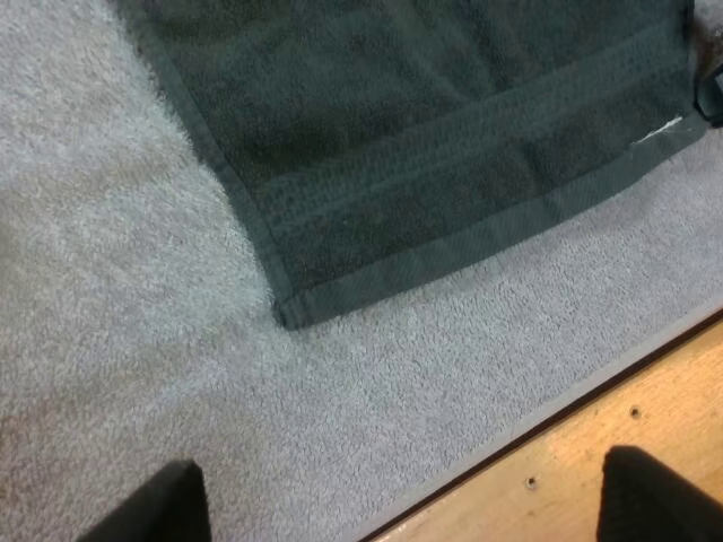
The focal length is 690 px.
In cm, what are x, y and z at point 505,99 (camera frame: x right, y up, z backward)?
(6.4, 9.2, -34.8)

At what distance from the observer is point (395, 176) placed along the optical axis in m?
0.321

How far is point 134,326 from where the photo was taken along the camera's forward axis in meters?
0.273

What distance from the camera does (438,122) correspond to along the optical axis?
0.333 metres

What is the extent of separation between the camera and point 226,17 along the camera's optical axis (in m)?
0.298

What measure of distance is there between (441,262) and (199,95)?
0.130 metres

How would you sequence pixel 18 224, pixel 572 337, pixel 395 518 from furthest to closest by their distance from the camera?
pixel 572 337, pixel 395 518, pixel 18 224

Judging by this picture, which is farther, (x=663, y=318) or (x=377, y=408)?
(x=663, y=318)

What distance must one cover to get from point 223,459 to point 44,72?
168mm

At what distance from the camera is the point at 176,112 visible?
28.7 centimetres

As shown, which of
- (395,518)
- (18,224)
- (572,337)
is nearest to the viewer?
(18,224)

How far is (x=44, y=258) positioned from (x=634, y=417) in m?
0.283

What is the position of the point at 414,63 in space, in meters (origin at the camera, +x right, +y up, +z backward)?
(0.018, 0.105, -0.331)

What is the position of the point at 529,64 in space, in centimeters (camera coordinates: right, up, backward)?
(7.8, 11.2, -35.4)

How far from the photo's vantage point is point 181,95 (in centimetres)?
28.7

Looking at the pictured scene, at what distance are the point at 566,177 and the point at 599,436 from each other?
0.132 m

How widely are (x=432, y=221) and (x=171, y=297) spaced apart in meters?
0.124

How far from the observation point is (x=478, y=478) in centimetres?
31.8

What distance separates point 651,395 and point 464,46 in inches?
7.93

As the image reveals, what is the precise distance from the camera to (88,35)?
0.911ft

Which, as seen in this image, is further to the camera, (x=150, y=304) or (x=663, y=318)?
(x=663, y=318)

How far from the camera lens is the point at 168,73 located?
0.286 metres

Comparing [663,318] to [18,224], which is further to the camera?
[663,318]
